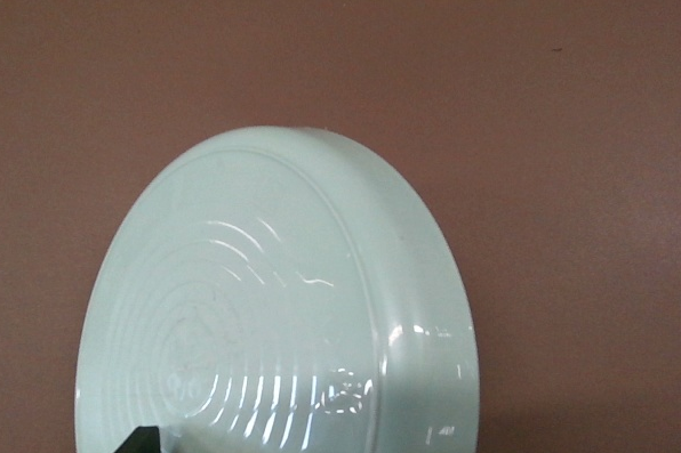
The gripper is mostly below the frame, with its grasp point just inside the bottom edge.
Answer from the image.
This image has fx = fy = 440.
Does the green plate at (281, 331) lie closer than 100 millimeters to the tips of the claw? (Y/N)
Y

